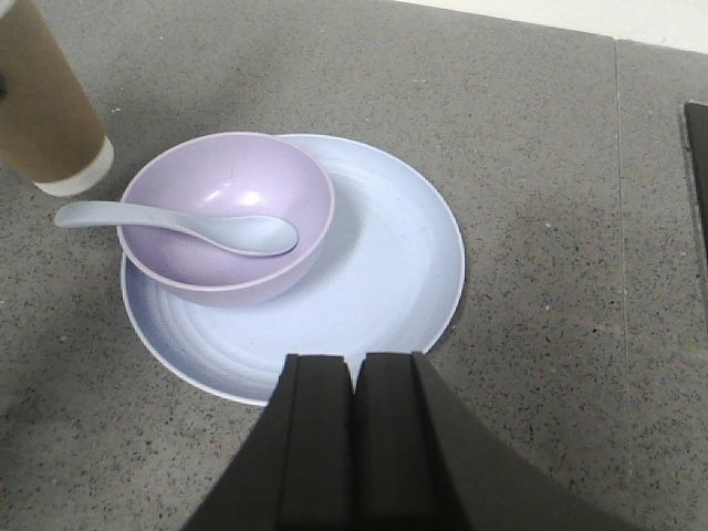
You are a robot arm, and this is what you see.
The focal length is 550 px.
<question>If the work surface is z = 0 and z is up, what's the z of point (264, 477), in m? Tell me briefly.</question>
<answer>It's 0.239m up.</answer>
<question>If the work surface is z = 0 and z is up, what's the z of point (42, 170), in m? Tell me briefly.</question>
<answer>It's 0.072m up.</answer>
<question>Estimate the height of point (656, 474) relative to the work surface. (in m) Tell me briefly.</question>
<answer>Its height is 0.000m.</answer>
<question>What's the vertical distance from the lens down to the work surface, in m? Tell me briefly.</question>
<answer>The camera is at 0.318m.</answer>
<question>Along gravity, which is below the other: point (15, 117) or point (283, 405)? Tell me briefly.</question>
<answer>Point (15, 117) is lower.</answer>
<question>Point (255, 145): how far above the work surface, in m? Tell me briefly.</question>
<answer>Its height is 0.056m.</answer>
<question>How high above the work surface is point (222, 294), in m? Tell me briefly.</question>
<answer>Its height is 0.057m.</answer>
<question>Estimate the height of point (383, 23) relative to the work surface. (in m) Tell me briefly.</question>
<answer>Its height is 0.000m.</answer>
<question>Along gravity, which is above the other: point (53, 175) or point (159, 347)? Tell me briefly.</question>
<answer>Point (53, 175) is higher.</answer>
